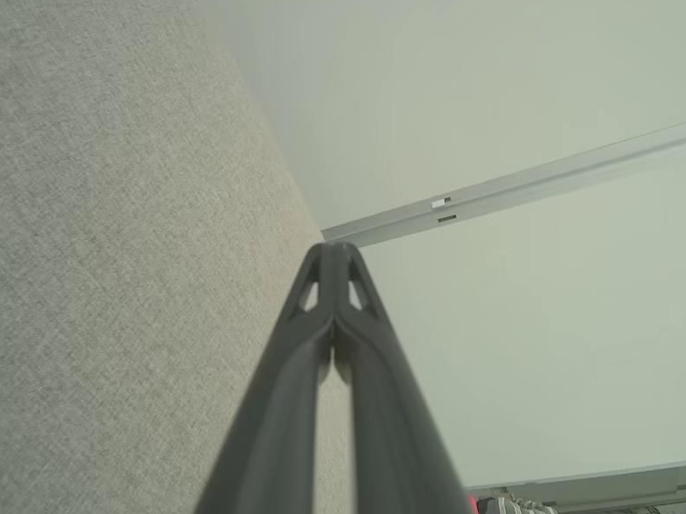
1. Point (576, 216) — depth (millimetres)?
about 742 mm
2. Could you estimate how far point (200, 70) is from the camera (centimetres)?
about 29.2 cm
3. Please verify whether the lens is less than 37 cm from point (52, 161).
yes
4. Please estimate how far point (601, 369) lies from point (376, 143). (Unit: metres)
about 0.679 m
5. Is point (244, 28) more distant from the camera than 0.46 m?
yes
